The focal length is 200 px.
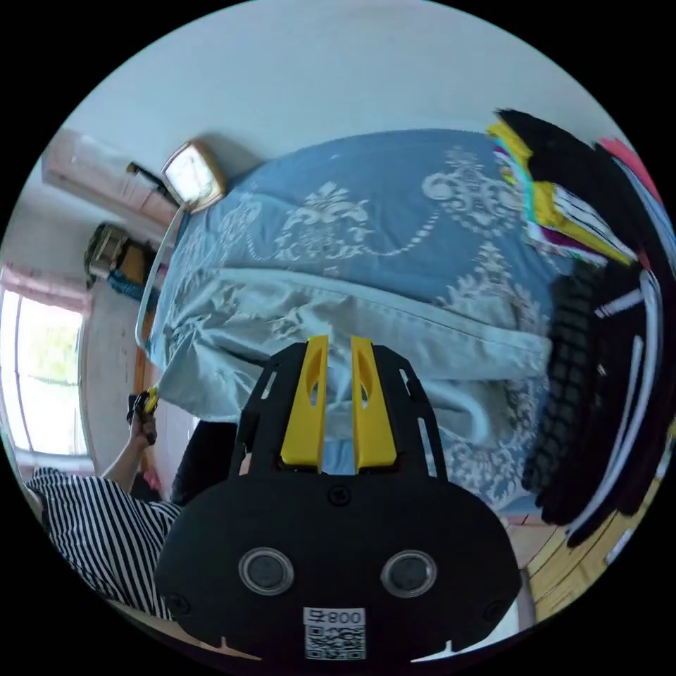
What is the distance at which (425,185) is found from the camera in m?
0.381

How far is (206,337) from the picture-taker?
558 mm

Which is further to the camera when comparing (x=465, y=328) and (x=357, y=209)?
(x=357, y=209)

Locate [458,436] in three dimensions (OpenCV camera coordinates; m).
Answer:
(0.210, 0.163, 0.289)

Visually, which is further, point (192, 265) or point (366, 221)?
point (192, 265)

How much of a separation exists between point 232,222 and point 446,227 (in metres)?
0.805

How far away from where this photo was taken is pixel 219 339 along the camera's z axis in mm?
528

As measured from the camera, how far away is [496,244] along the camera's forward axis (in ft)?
1.002

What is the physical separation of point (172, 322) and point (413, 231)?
0.880 m

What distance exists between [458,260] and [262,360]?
0.494 meters

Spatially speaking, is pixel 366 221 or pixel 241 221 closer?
pixel 366 221

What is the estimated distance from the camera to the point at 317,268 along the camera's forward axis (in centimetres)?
45.8

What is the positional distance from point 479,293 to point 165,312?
51.28 inches

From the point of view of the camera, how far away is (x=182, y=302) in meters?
0.606

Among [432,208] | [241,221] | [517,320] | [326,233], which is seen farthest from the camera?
[241,221]

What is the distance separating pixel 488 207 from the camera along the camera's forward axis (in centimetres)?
31.7

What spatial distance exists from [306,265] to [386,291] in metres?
0.220

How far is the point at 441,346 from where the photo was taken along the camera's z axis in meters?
0.329

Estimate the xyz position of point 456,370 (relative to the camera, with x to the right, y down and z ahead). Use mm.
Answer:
(205, 47, 310)

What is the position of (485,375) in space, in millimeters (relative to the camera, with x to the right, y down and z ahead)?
(257, 56, 291)

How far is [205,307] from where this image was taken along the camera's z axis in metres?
0.582

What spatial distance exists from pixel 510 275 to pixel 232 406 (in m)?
0.723

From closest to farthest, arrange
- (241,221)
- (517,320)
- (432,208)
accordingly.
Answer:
(517,320) → (432,208) → (241,221)
